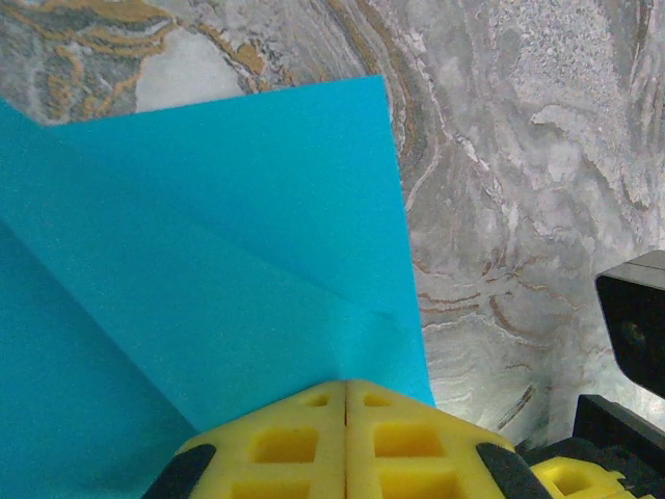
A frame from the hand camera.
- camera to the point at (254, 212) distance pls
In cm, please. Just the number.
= 7.8
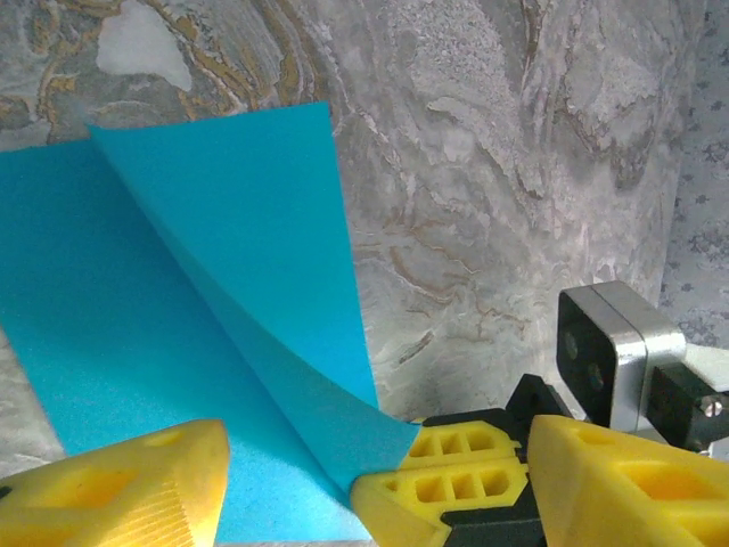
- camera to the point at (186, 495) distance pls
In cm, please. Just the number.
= 7.5
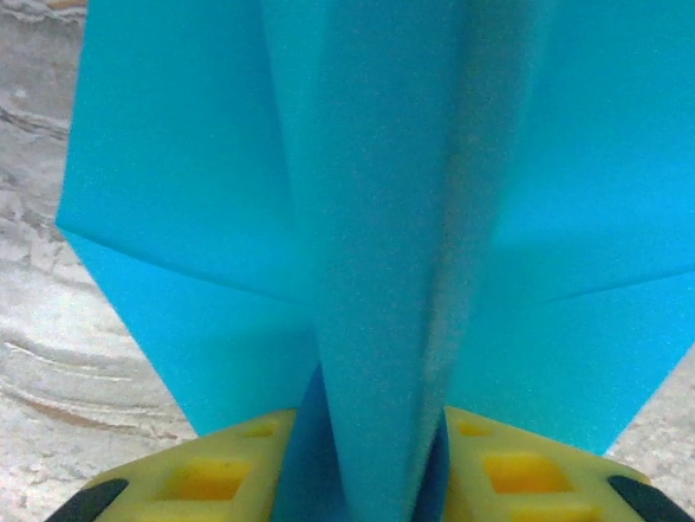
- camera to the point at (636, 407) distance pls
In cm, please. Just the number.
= 8.8
